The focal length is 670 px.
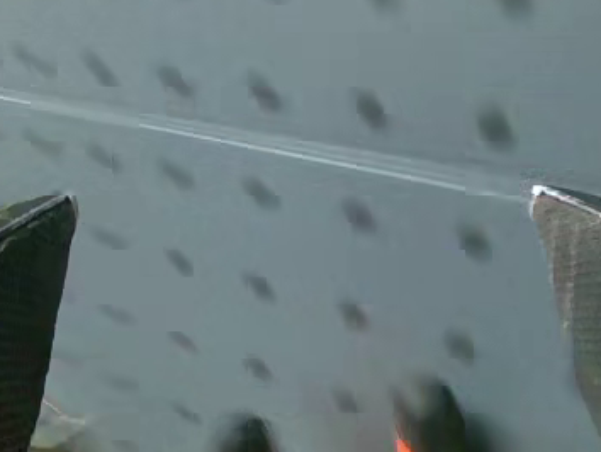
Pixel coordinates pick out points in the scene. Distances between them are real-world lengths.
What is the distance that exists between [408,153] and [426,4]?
0.104ft

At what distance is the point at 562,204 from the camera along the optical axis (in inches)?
3.87

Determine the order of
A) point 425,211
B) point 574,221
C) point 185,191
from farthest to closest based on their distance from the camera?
point 185,191, point 425,211, point 574,221

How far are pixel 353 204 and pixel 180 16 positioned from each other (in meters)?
0.061

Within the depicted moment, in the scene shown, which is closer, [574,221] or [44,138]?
[574,221]

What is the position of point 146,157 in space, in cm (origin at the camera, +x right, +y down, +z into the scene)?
(-4.2, -1.9, 18.1)

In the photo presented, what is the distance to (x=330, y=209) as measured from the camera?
0.527 ft

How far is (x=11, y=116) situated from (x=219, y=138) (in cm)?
7.8

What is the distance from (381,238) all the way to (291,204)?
2.4cm

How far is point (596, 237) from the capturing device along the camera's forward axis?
8.9 cm

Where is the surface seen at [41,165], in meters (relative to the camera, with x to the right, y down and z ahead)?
(-0.081, -0.019, 0.202)

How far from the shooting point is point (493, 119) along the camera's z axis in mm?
135

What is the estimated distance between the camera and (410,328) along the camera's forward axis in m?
0.163

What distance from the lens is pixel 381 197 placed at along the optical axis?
0.153 m

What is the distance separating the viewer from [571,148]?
132 mm

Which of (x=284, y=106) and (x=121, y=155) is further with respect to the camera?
(x=121, y=155)

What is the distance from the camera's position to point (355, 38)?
0.140m

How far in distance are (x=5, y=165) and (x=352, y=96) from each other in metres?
0.125

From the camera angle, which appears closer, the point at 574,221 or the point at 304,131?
the point at 574,221

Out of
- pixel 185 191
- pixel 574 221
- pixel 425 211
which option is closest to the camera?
pixel 574 221

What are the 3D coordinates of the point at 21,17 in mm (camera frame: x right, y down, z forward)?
(-80, -59, 181)

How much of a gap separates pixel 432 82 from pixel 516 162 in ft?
0.076

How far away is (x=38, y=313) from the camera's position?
8.4cm
